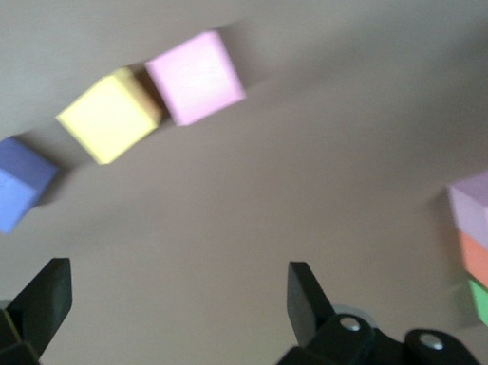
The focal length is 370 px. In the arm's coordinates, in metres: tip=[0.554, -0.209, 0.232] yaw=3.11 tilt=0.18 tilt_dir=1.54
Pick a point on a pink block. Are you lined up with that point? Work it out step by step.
Pink block: pixel (195, 78)
Spot straight below the gripper: (193, 140)
Gap right in the picture: about 0.005 m
Gap up in the picture: about 0.072 m
Picture right, in the arm's axes = (cos(yaw), sin(yaw)) = (cos(3.11), sin(3.11)) = (-1.000, 0.032)
Picture up, in the arm's axes = (-sin(yaw), cos(yaw)) = (-0.032, -1.000)
Move = gap right * picture right + gap up * picture up = 0.005 * (-1.000, 0.032) + 0.072 * (-0.032, -1.000) = (-0.007, -0.072) m
Target = tip + move = (0.554, -0.209) + (-0.007, -0.072) = (0.547, -0.281) m
Distance to move = sqrt((-0.007)^2 + (-0.072)^2) = 0.072 m
Lined up (within 0.02 m)? 0.072 >= 0.02, so no
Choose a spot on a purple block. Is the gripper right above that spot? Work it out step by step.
Purple block: pixel (476, 196)
Spot straight below the gripper: (193, 140)
Gap right in the picture: about 0.290 m
Gap up in the picture: about -0.058 m
Picture right, in the arm's axes = (cos(yaw), sin(yaw)) = (cos(3.11), sin(3.11)) = (-1.000, 0.032)
Picture up, in the arm's axes = (-sin(yaw), cos(yaw)) = (-0.032, -1.000)
Move = gap right * picture right + gap up * picture up = 0.290 * (-1.000, 0.032) + (-0.058) * (-0.032, -1.000) = (-0.288, 0.067) m
Target = tip + move = (0.554, -0.209) + (-0.288, 0.067) = (0.266, -0.142) m
Distance to move = sqrt((-0.288)^2 + 0.067^2) = 0.296 m
Lined up (within 0.02 m)? 0.296 >= 0.02, so no
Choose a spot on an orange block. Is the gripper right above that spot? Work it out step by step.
Orange block: pixel (481, 264)
Spot straight below the gripper: (193, 140)
Gap right in the picture: about 0.323 m
Gap up in the picture: about -0.149 m
Picture right, in the arm's axes = (cos(yaw), sin(yaw)) = (cos(3.11), sin(3.11)) = (-1.000, 0.032)
Picture up, in the arm's axes = (-sin(yaw), cos(yaw)) = (-0.032, -1.000)
Move = gap right * picture right + gap up * picture up = 0.323 * (-1.000, 0.032) + (-0.149) * (-0.032, -1.000) = (-0.318, 0.159) m
Target = tip + move = (0.554, -0.209) + (-0.318, 0.159) = (0.236, -0.050) m
Distance to move = sqrt((-0.318)^2 + 0.159^2) = 0.356 m
Lined up (within 0.02 m)? 0.356 >= 0.02, so no
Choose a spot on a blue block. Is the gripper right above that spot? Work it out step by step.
Blue block: pixel (7, 179)
Spot straight below the gripper: (193, 140)
Gap right in the picture: about -0.176 m
Gap up in the picture: about -0.019 m
Picture right, in the arm's axes = (cos(yaw), sin(yaw)) = (cos(3.11), sin(3.11)) = (-1.000, 0.032)
Picture up, in the arm's axes = (-sin(yaw), cos(yaw)) = (-0.032, -1.000)
Move = gap right * picture right + gap up * picture up = -0.176 * (-1.000, 0.032) + (-0.019) * (-0.032, -1.000) = (0.177, 0.013) m
Target = tip + move = (0.554, -0.209) + (0.177, 0.013) = (0.731, -0.196) m
Distance to move = sqrt(0.177^2 + 0.013^2) = 0.177 m
Lined up (within 0.02 m)? 0.177 >= 0.02, so no
